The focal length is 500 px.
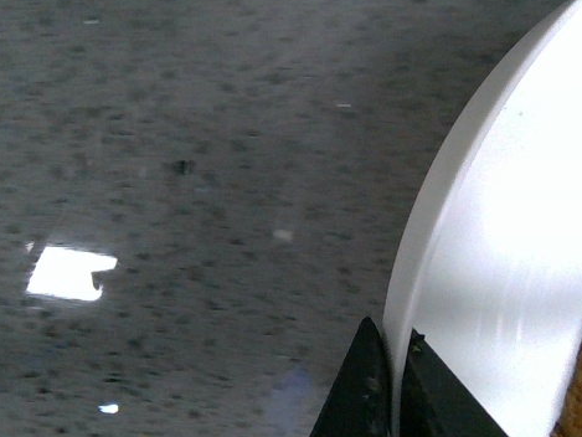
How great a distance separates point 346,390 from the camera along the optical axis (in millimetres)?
75

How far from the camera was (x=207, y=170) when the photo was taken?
12.8cm

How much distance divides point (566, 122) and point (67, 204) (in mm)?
121

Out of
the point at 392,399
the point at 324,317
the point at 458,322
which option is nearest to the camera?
the point at 392,399

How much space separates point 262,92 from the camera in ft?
0.429

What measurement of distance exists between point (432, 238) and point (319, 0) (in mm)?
84

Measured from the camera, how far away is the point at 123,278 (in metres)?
0.124

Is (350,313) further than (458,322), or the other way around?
(350,313)

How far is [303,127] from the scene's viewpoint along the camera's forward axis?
0.440 feet

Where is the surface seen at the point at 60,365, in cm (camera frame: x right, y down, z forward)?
(-5.5, 3.5, 12.1)

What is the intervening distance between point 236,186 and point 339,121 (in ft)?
0.110

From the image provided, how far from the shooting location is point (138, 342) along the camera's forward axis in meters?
0.126

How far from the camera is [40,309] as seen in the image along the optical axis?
0.393ft

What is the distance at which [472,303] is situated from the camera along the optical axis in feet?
0.384

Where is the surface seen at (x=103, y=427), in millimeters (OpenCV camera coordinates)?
(-47, 52, 125)

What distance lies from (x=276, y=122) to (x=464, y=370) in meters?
0.080

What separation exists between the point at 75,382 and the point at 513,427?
11.5 centimetres

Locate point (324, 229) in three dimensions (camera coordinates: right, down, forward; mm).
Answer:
(9, 3, 138)

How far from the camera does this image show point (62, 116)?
0.389 feet

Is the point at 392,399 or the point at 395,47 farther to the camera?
the point at 395,47

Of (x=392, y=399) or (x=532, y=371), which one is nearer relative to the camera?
(x=392, y=399)

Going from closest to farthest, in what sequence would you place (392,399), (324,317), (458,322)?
(392,399)
(458,322)
(324,317)

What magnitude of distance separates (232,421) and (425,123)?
0.100m
